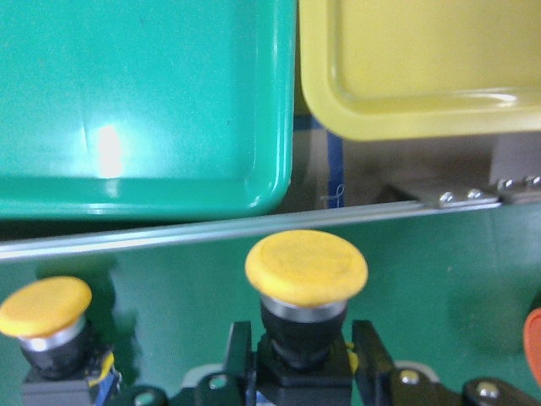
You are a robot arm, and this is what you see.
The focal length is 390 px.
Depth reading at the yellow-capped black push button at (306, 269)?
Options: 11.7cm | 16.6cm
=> 11.7cm
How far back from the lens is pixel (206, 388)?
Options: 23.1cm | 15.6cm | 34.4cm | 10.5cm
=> 10.5cm
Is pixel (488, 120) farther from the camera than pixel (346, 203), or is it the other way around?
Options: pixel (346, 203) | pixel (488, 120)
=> pixel (346, 203)
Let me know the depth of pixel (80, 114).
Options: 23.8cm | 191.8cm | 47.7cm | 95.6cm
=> 23.8cm
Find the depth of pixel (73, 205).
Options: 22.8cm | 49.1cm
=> 22.8cm
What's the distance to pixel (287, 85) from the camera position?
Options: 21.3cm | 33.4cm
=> 21.3cm
